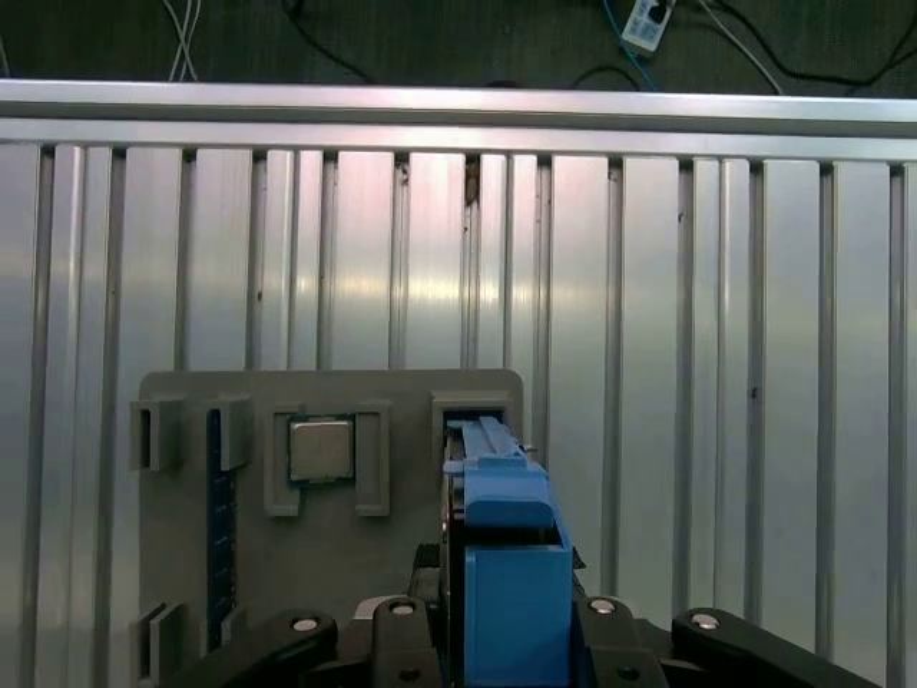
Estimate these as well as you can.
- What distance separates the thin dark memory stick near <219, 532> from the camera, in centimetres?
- 28.7 centimetres.
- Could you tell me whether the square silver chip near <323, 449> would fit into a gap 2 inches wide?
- Yes.
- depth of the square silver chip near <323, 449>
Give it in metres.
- 0.296 metres.
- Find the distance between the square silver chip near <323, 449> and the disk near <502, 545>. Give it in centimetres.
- 19.6 centimetres.
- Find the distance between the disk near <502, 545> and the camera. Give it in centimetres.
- 11.6 centimetres.
